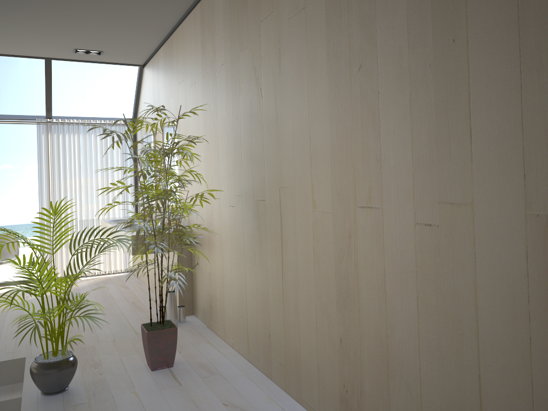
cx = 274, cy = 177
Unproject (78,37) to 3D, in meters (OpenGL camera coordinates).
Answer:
(-2.02, 1.44, -4.88)

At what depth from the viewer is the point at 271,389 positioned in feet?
9.01

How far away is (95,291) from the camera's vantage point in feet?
17.9

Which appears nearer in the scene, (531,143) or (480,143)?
(531,143)

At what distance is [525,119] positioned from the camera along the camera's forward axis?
4.36 ft

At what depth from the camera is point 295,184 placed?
8.33 ft

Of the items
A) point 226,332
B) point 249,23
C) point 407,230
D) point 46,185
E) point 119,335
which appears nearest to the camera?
point 407,230

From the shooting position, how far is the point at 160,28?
4682mm

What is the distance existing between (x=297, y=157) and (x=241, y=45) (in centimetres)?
107

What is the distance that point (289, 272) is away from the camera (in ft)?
8.64

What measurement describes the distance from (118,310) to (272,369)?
2.29 m

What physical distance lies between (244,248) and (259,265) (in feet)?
0.80

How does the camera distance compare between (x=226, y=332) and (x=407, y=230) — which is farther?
(x=226, y=332)

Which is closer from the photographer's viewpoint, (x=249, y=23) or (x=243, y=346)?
(x=249, y=23)

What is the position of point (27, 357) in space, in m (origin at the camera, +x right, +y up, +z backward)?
(-1.76, -1.29, -3.39)

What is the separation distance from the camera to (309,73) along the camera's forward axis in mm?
2380

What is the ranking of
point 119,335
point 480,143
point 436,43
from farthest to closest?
point 119,335, point 436,43, point 480,143

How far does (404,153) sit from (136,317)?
3402mm

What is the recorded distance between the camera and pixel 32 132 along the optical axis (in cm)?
1529

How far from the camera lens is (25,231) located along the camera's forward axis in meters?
15.2

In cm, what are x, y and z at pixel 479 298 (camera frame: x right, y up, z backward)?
(64, -38, -148)

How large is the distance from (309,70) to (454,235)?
1174mm

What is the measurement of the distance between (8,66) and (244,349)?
15.1 m
